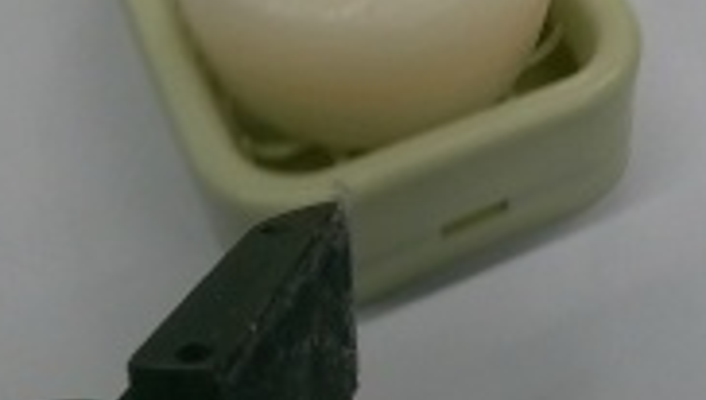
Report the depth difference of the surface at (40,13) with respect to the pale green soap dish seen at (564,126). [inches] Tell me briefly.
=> Approximately 2.8 in.
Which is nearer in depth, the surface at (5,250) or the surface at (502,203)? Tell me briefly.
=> The surface at (502,203) is nearer the lens.
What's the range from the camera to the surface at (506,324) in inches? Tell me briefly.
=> Looks like 6.0 in.
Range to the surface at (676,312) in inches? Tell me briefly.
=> About 5.9 in from the camera.
